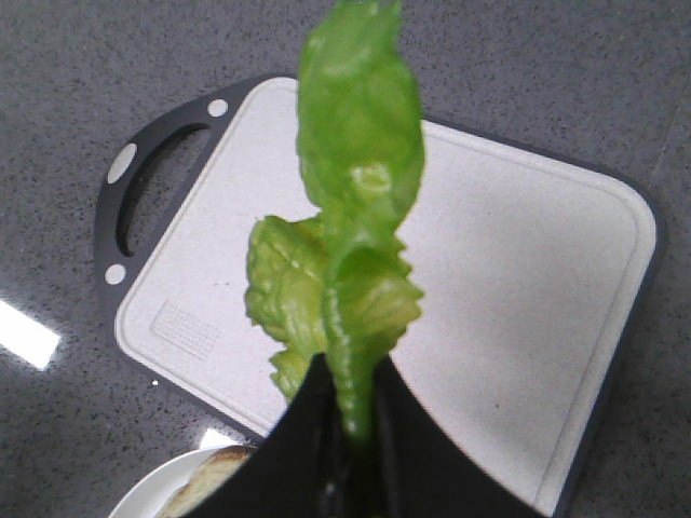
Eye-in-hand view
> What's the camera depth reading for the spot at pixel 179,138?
424 millimeters.
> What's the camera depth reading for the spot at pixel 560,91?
368 millimeters.
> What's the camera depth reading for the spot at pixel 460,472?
70 millimeters.
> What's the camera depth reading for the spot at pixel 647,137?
343 millimeters.
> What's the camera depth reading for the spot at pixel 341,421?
90 millimeters.
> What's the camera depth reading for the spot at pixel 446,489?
66 millimeters.
